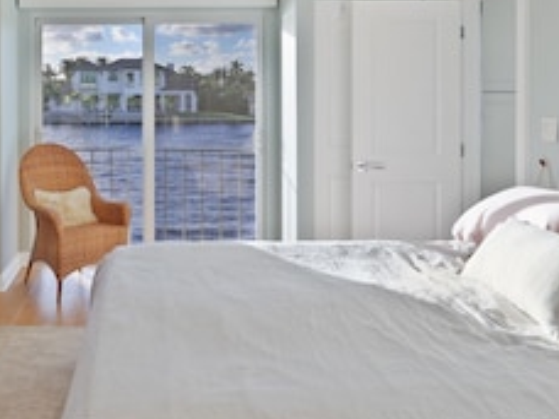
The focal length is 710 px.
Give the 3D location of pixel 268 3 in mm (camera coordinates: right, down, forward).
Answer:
(-97, -1552, 5250)

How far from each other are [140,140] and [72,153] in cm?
67

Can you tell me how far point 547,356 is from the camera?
230 cm

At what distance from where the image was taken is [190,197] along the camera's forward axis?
18.7ft

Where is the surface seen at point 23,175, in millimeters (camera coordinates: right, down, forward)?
(-1785, -230, 4699)

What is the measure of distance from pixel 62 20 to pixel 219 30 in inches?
49.2

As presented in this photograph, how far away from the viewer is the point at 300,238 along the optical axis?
5016 millimetres

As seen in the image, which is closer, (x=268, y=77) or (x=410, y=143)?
(x=410, y=143)

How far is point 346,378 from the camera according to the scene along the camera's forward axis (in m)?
2.04

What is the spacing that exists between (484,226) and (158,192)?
2.87 meters

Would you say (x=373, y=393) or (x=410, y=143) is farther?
(x=410, y=143)

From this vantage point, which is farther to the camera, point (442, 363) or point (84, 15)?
point (84, 15)

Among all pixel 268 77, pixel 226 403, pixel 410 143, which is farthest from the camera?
pixel 268 77

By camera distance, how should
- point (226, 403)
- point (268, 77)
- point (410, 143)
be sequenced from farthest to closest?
point (268, 77), point (410, 143), point (226, 403)

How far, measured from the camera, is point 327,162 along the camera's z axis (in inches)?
189

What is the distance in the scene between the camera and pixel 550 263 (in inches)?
104

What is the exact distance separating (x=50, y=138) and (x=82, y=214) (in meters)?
0.92

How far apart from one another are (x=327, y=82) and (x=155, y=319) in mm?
2675

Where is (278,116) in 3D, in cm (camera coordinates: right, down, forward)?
(-4, -74, 555)

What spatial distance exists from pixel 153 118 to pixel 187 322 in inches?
133

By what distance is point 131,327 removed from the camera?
91.3 inches

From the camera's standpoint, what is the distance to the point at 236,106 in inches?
222

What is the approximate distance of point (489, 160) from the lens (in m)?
4.67
